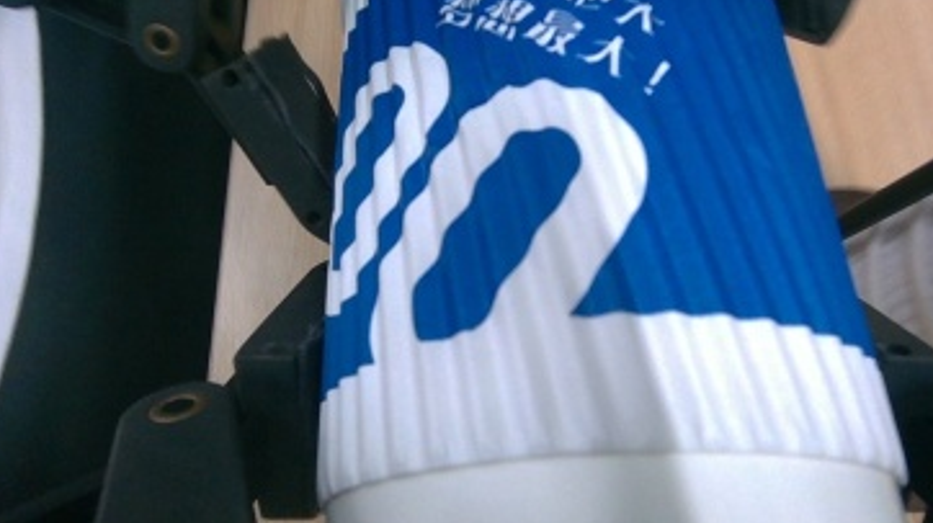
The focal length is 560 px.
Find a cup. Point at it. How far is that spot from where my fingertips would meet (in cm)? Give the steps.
Where the fingertips would meet: at (553, 287), depth ≈ 11.2 cm
Cup: at (583, 266), depth ≈ 5.7 cm
Ahead = object depth − fingertip depth = 5.7 − 11.2 = -5.5 cm
Right of the fingertips ≈ -0.1 cm
Down from the fingertips ≈ -0.5 cm
Straight-line distance = √(ahead² + right² + down²) = √((-5.5)² + (-0.1)² + (-0.5)²) = 5.5 cm
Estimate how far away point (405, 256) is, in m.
0.064
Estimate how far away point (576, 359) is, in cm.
5.4
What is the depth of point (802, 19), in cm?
10.0
